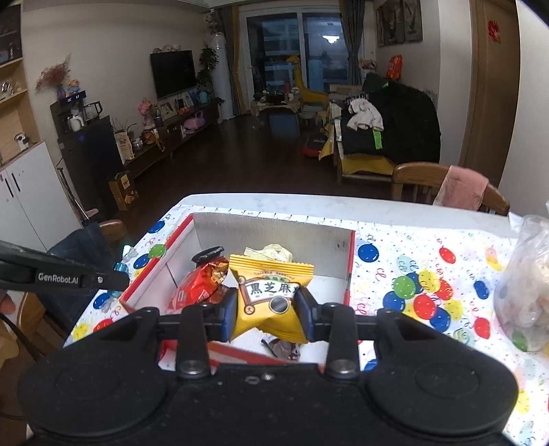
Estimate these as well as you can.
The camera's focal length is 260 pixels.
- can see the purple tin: 0
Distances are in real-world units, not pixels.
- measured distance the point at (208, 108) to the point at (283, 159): 7.1 feet
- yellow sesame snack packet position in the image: (271, 295)
